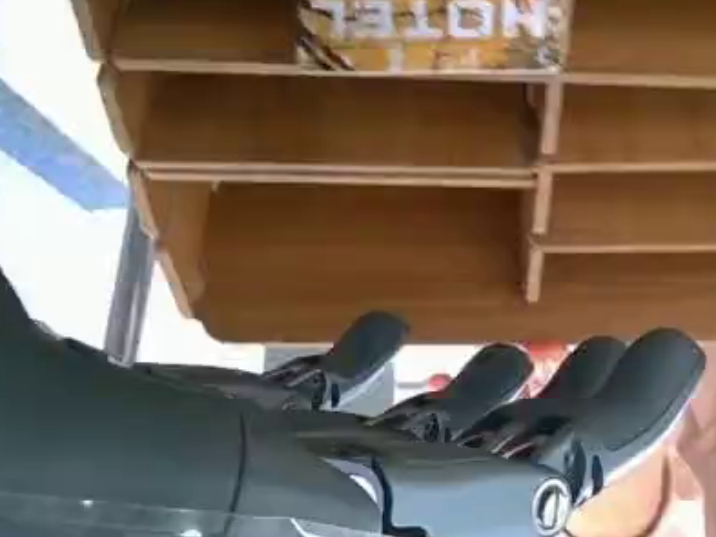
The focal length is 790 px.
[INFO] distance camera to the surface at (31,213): 217.9 centimetres
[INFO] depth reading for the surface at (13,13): 27.5 centimetres
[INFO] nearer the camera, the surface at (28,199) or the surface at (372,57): the surface at (372,57)
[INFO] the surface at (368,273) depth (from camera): 24.0 centimetres
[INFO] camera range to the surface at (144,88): 20.2 centimetres
